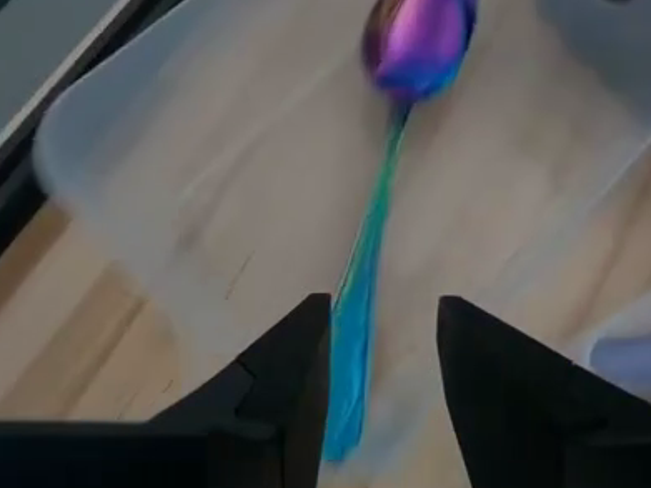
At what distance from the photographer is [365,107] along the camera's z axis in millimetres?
242

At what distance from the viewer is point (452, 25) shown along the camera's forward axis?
0.687 feet

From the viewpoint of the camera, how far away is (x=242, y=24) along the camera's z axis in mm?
257

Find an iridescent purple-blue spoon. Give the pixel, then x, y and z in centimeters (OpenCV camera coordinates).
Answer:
(395, 110), at (3.2, -6.0, 24.1)

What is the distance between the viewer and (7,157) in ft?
0.741

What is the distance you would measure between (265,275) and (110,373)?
70 mm

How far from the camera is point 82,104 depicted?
24.1cm

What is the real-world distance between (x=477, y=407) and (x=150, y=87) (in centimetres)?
21.6

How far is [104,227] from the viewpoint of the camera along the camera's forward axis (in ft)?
0.753

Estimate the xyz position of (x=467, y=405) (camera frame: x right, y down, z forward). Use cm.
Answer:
(2.3, 2.7, 8.8)

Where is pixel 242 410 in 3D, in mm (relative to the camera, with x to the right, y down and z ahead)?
(-9, 19, 62)

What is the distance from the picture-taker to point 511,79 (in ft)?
0.801

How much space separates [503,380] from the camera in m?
0.074

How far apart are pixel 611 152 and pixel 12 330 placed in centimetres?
26.2

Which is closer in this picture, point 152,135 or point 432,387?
point 432,387

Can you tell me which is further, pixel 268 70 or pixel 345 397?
pixel 268 70

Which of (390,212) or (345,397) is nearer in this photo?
(345,397)

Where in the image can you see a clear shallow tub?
(225, 144)

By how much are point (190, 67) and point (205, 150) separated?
0.044m
